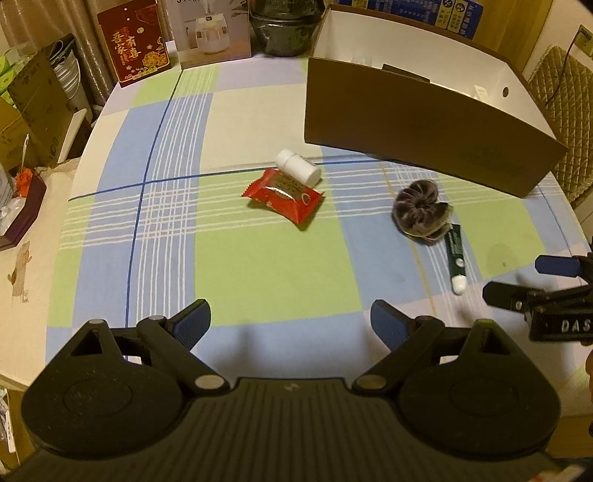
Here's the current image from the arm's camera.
Moving the brown box seen at column 501, row 142 away from the photo's centre by pulling: which side is the puller on, right or left? right
If I poke the brown box seen at column 501, row 142 on its right side, will it slide toward the centre of the photo? yes
